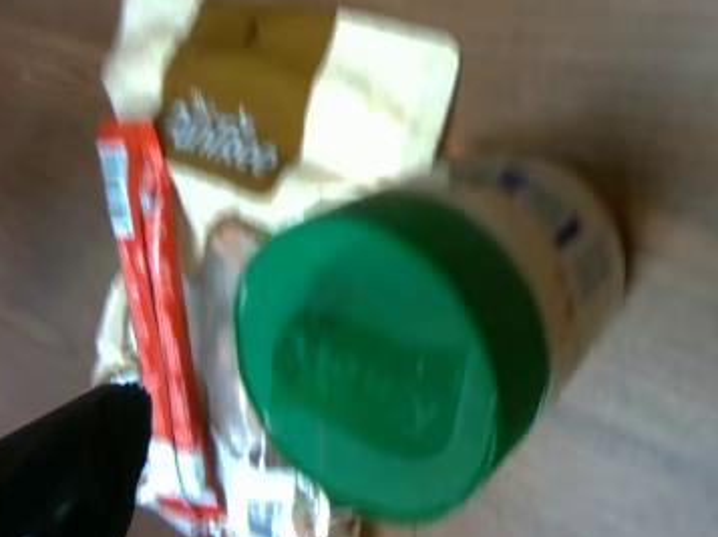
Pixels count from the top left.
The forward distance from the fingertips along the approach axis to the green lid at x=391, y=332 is 1 inch.
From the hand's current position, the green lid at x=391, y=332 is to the left.
